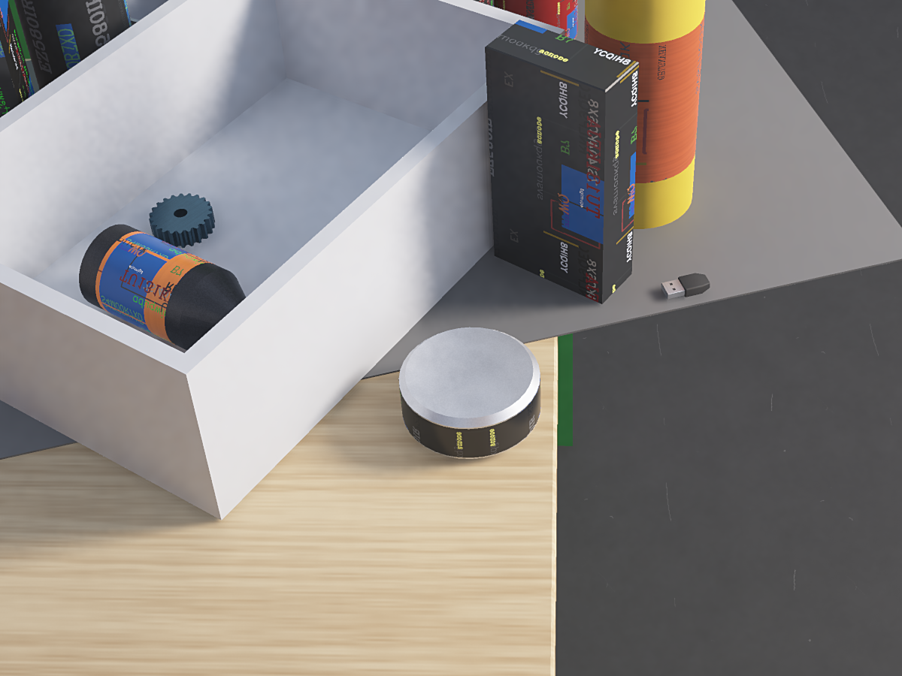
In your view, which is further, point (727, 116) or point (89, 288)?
point (727, 116)

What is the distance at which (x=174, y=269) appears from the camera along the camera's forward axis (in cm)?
98.1

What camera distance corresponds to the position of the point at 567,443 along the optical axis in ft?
6.68

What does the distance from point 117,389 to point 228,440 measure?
0.226 ft

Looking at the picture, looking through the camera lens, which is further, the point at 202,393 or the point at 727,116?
the point at 727,116

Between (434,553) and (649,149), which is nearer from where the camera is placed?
(434,553)

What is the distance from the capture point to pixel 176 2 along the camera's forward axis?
1096 millimetres

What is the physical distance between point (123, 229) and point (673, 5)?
377 mm

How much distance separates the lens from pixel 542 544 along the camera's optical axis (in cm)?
88.6

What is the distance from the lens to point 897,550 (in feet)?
6.19

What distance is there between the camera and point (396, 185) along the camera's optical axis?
93.6cm

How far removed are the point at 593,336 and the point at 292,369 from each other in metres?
1.30

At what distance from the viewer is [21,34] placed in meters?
1.64

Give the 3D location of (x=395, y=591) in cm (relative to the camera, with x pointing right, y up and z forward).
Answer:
(-3.1, -14.0, 86.8)

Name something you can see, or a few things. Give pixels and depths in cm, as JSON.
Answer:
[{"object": "bottle", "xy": [156, 285], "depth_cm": 97.9}, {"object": "gear", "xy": [182, 220], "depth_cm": 108.6}]

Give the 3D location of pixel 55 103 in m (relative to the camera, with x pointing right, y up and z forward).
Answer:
(-0.259, 0.154, 1.026)

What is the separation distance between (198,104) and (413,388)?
0.34 metres

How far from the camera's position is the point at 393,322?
99.5 cm
